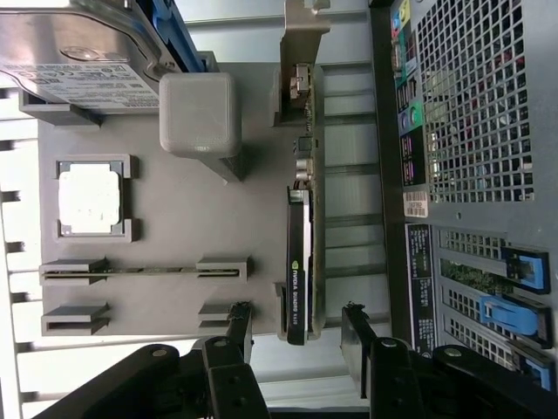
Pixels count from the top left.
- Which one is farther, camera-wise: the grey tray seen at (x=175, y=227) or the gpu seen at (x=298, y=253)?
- The grey tray.
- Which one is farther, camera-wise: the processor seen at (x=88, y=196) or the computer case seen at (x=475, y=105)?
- The processor.
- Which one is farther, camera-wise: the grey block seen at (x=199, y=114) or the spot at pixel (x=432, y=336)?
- The spot at pixel (x=432, y=336).
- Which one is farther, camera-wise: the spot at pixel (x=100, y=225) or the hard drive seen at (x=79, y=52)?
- The spot at pixel (x=100, y=225).
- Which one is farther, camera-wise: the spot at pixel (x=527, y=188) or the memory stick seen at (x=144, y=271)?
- The memory stick seen at (x=144, y=271).
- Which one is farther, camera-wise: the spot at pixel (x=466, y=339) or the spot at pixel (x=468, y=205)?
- The spot at pixel (x=466, y=339).
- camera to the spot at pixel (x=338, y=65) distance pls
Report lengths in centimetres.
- 26.9 cm.
